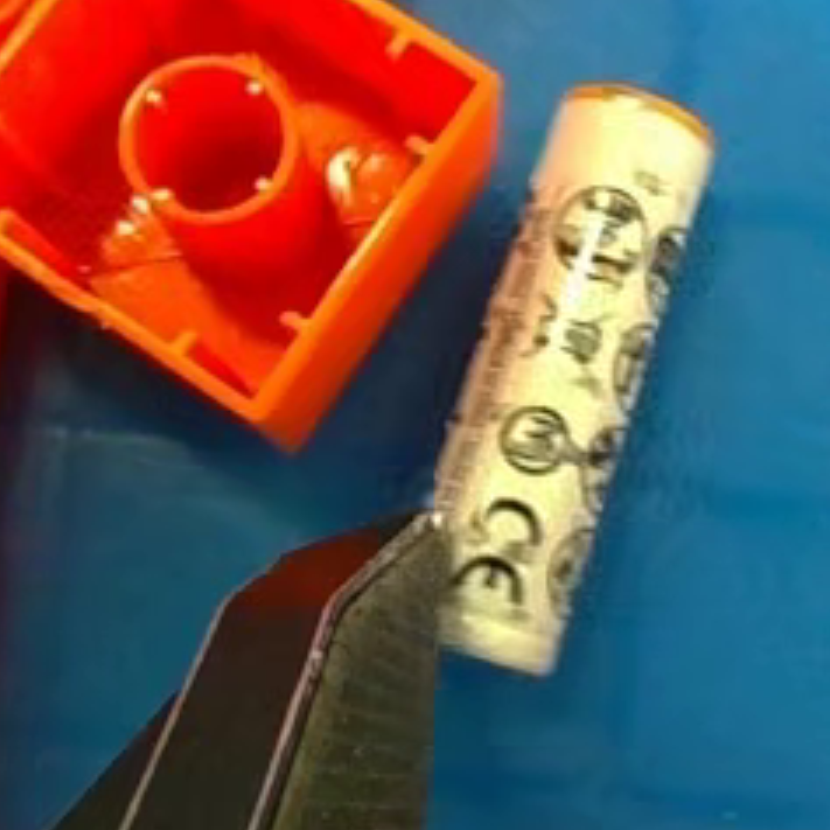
The span of the battery at column 572, row 379 along its longest direction is 5 centimeters.
